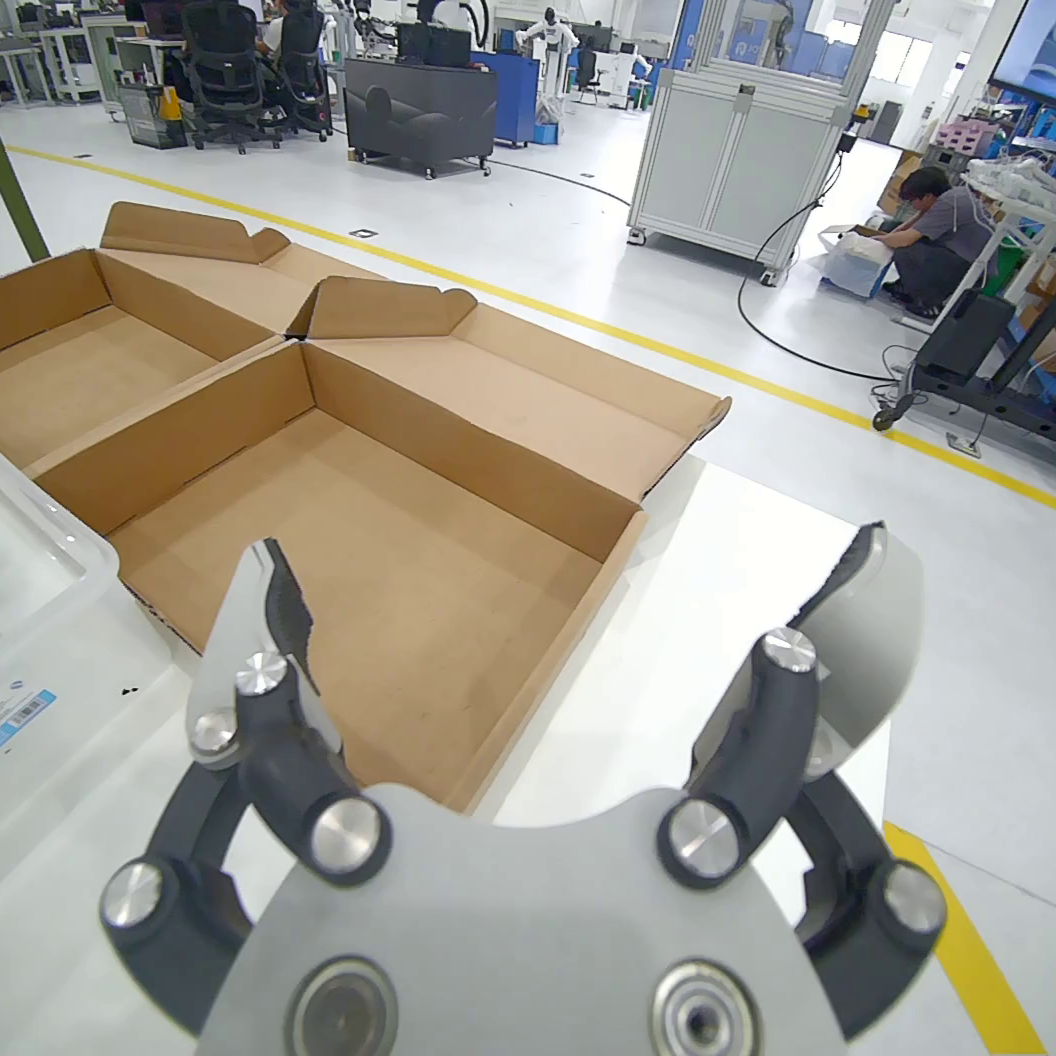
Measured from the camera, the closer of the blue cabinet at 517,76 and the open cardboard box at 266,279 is the open cardboard box.
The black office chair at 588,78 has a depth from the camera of 544.6 cm.
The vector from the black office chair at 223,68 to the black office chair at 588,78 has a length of 419.4 cm.
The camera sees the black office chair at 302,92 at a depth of 357.0 cm.
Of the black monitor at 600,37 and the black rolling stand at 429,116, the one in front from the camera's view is the black rolling stand.
